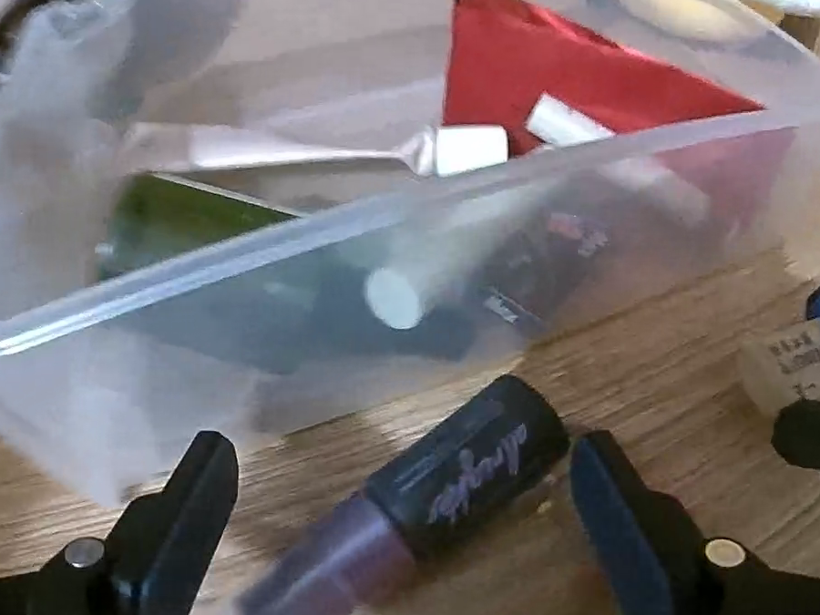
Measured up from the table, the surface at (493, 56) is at 4.7 cm.
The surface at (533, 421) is 2.4 cm above the table.
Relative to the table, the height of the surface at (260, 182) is 2.0 cm.
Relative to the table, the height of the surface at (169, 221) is 5.4 cm.
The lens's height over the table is 13.9 cm.
